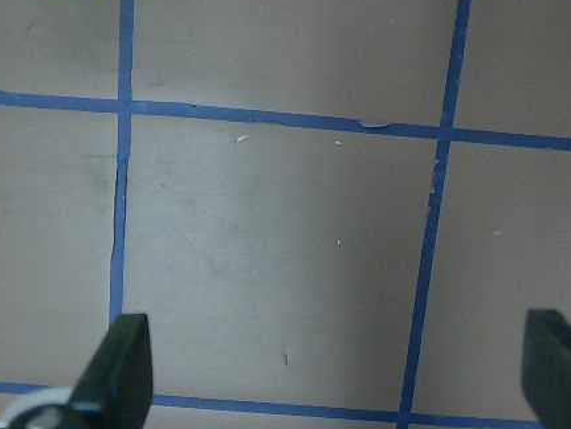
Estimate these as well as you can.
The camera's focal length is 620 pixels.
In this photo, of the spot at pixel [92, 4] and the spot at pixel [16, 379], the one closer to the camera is the spot at pixel [92, 4].
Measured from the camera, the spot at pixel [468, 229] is 0.477 m away.
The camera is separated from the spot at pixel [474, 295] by 0.492 m.
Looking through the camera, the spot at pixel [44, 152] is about 0.458 m away.
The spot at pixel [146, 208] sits 0.470 m from the camera.
